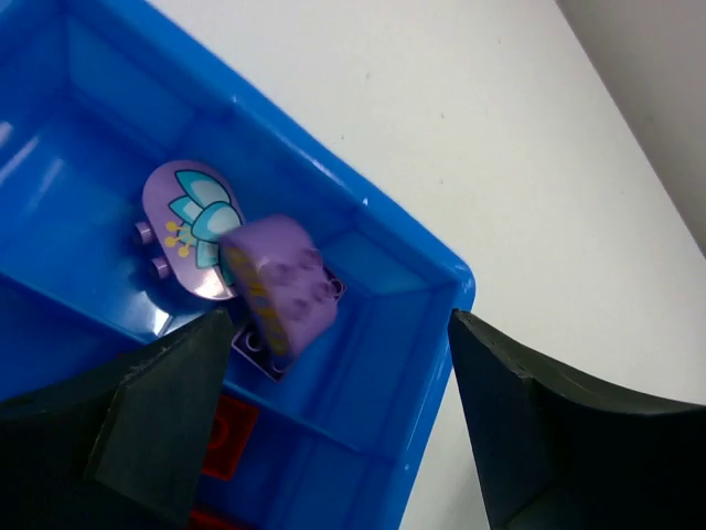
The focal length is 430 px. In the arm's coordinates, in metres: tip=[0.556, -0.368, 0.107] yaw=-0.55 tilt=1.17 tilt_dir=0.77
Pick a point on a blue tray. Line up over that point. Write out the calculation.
Blue tray: at (111, 94)
Where the gripper would land: (288, 330)
Error right in the image ≈ -0.077 m
Error up in the image ≈ 0.093 m
Image right, in the arm's axes = (cos(yaw), sin(yaw)) = (cos(-0.55), sin(-0.55)) = (0.853, -0.523)
Image up, in the arm's axes = (-sin(yaw), cos(yaw)) = (0.523, 0.853)
Move = error right · image right + error up · image up = -0.077 · (0.853, -0.523) + 0.093 · (0.523, 0.853) = (-0.017, 0.120) m
New position = tip + move = (0.556, -0.368) + (-0.017, 0.120) = (0.539, -0.248) m
Length of the move = √((-0.017)² + 0.120²) = 0.121 m
Lined up already (within 0.02 m)? 0.121 ≥ 0.02, so no
